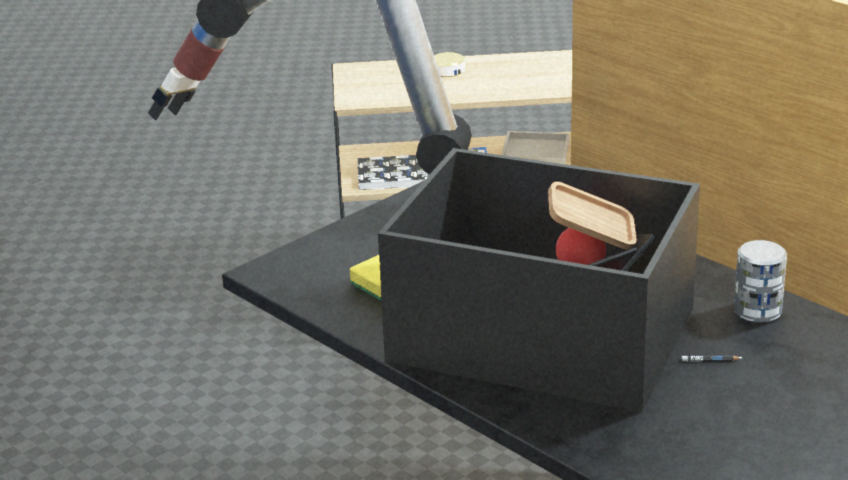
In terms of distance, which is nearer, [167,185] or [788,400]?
[788,400]

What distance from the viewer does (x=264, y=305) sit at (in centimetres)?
253.1

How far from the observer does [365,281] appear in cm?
251.3

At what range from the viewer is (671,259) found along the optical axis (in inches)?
87.72

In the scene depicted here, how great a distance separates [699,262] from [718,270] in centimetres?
3.9

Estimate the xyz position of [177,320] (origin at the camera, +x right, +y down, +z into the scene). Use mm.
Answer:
(-677, 221, 4260)

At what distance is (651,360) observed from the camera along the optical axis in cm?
220.8

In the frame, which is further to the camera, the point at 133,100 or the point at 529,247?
the point at 133,100

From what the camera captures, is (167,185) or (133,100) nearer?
(167,185)

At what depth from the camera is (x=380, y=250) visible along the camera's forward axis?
2251mm

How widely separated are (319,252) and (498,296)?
526mm

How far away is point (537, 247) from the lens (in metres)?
2.50

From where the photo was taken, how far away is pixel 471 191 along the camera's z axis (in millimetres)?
2494

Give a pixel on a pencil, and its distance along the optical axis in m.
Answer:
(709, 358), 2.310 m

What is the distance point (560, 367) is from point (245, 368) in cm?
193.7

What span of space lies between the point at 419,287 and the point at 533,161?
0.31 metres

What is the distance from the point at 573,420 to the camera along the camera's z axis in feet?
7.20

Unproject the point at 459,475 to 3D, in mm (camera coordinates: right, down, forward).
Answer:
(83, 548, 3612)
